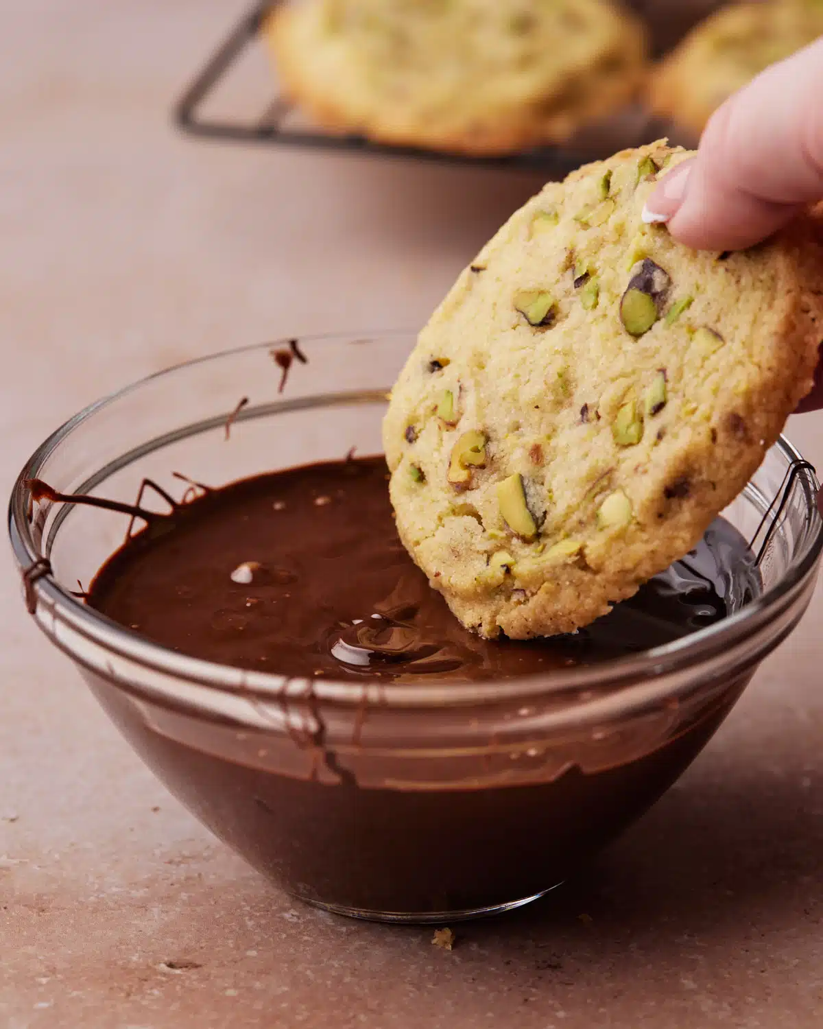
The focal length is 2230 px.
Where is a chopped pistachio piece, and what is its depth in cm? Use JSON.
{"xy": [644, 296], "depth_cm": 32.8}
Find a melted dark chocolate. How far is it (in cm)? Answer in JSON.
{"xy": [360, 586], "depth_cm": 35.9}
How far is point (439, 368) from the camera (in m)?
0.358
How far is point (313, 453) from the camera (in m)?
0.415
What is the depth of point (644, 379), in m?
0.326
